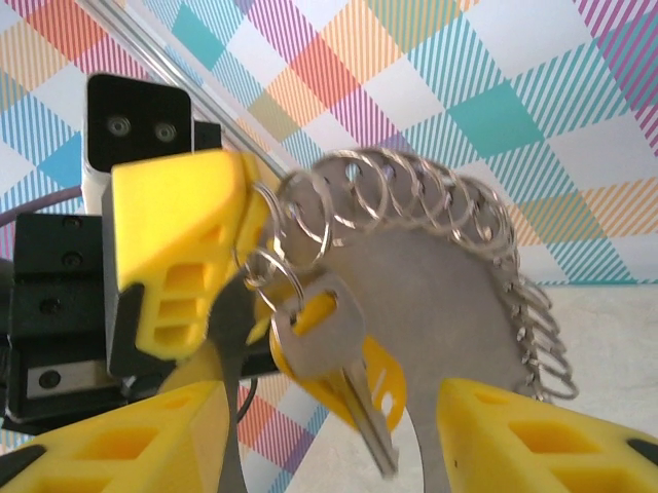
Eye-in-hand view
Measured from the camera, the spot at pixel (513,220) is 601 millimeters away.
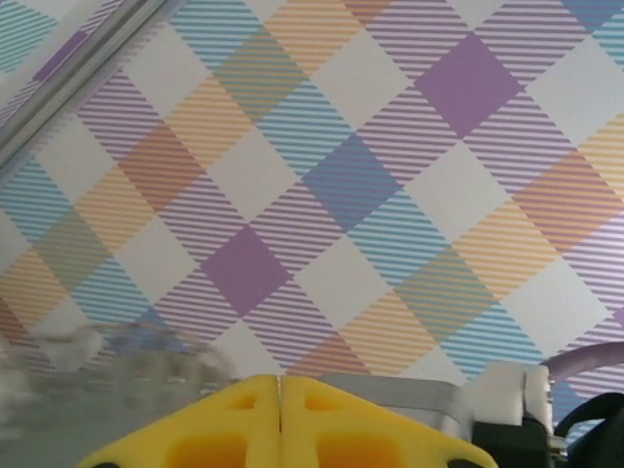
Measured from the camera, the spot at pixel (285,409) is 78 millimeters away.
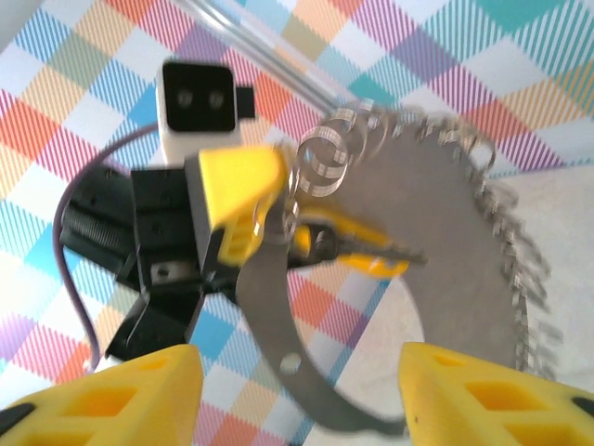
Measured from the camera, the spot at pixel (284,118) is 850 millimeters away.
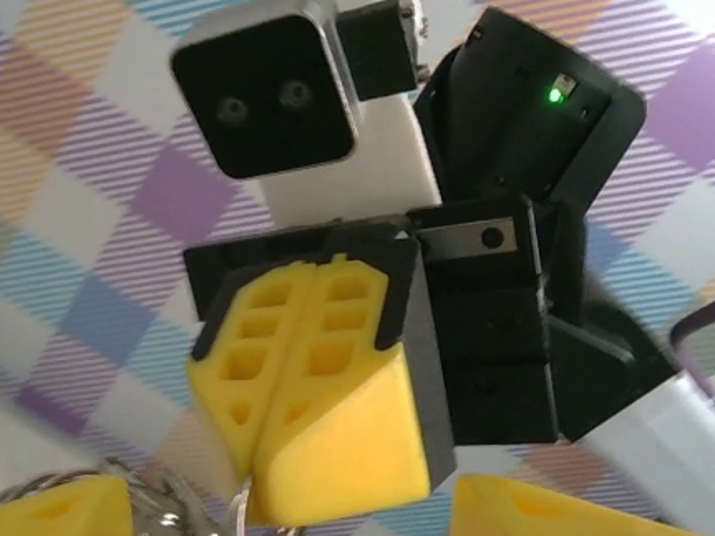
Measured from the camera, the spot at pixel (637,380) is 270 millimeters away.
